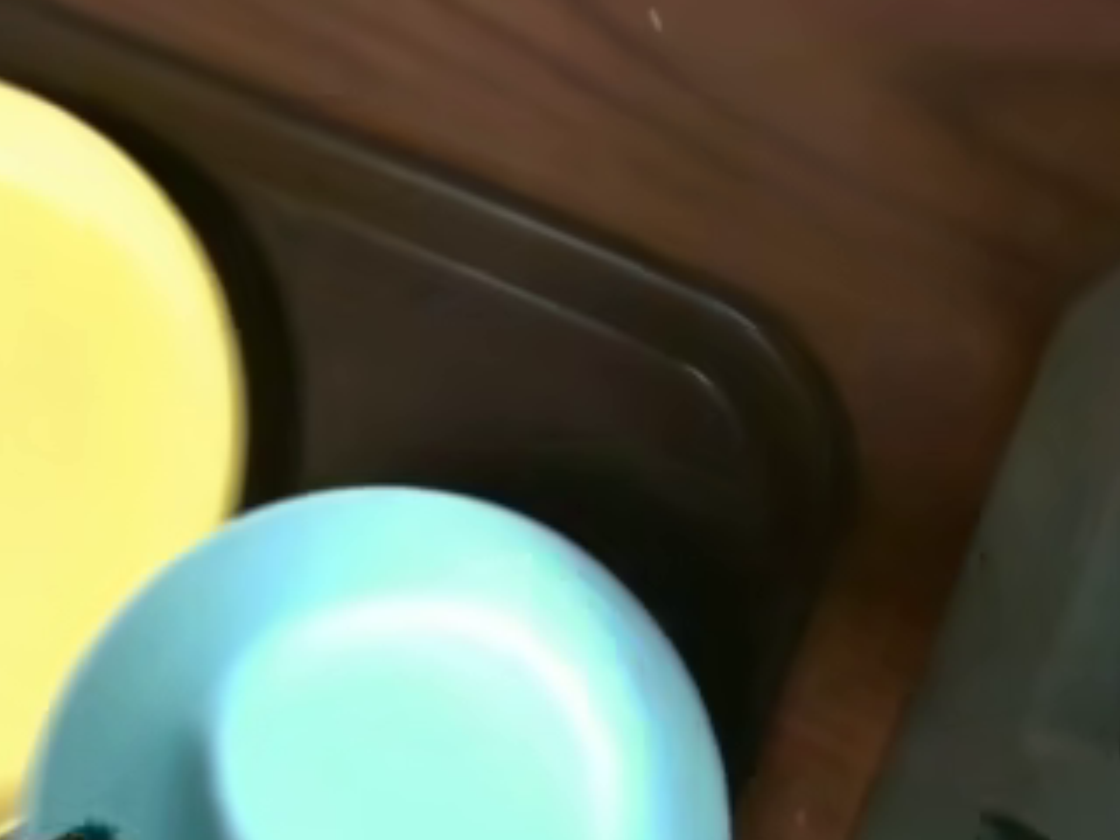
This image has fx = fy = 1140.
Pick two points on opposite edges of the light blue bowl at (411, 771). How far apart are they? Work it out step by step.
Actual span ≈ 11.3 cm
Edge pixels: (29, 813), (726, 813)
Apparent span = 726 − 29 = 697 px
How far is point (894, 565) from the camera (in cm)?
24.5
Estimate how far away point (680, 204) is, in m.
0.266
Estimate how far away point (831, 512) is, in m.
0.247
